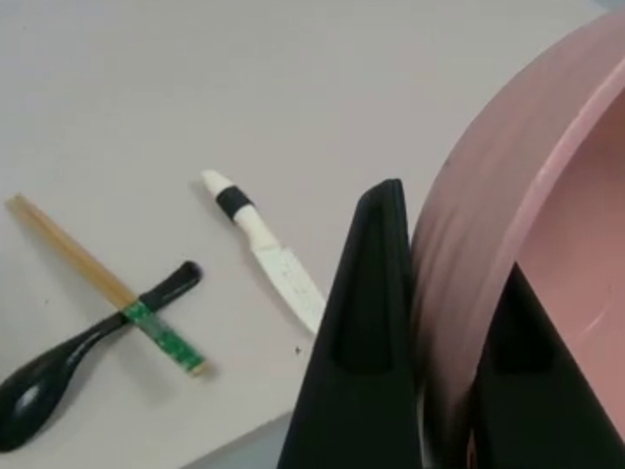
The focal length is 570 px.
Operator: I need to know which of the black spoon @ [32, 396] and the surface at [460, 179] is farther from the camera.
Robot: the black spoon @ [32, 396]
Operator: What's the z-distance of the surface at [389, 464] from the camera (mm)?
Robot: roughly 63 millimetres
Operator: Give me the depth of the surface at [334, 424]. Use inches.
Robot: roughly 2.7 inches
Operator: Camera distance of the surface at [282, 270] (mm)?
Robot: roughly 430 millimetres
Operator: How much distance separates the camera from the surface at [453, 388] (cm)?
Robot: roughly 7.4 centimetres
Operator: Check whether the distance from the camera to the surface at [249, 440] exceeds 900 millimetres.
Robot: no
